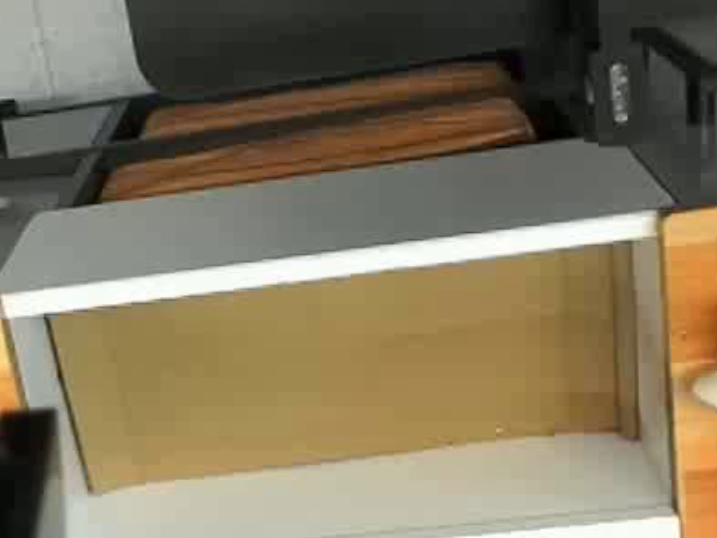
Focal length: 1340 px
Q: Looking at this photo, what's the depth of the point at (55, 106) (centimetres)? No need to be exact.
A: 122 centimetres
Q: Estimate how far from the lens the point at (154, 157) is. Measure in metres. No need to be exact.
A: 0.90 metres
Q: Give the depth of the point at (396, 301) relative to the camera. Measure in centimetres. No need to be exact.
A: 76 centimetres
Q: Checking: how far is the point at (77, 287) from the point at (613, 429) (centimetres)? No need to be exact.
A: 33 centimetres
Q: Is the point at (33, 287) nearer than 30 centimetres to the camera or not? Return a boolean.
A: False
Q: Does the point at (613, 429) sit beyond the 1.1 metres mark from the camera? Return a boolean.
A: False
